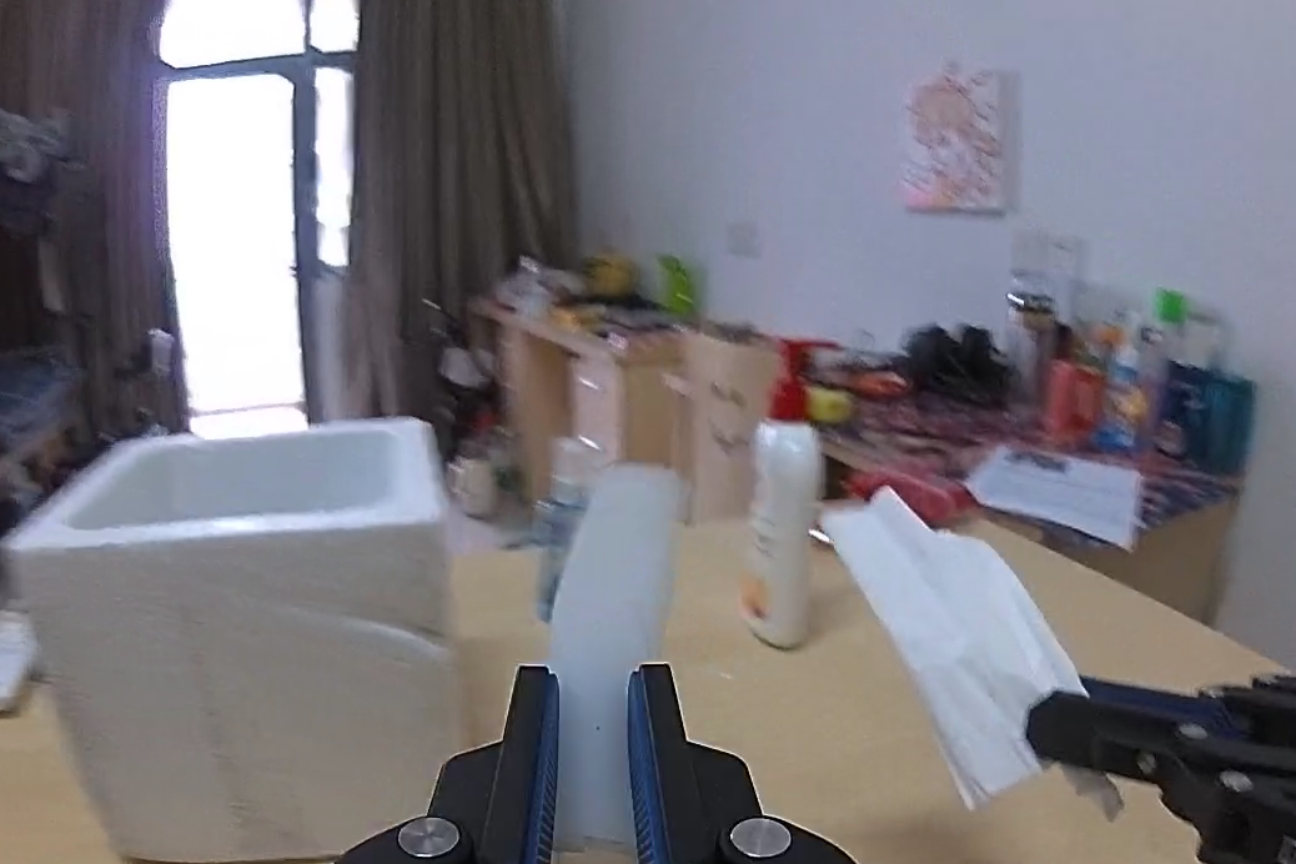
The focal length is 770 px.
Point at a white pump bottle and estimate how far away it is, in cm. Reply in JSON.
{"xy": [782, 552], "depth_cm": 47.3}
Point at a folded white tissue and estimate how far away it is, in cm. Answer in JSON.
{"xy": [954, 633], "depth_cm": 20.3}
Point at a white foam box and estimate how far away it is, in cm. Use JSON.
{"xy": [249, 621], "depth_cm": 25.9}
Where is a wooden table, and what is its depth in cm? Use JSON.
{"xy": [835, 746], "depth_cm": 38.5}
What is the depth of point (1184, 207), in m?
0.89
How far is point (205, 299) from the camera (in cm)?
335.2
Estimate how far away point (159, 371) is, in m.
2.50
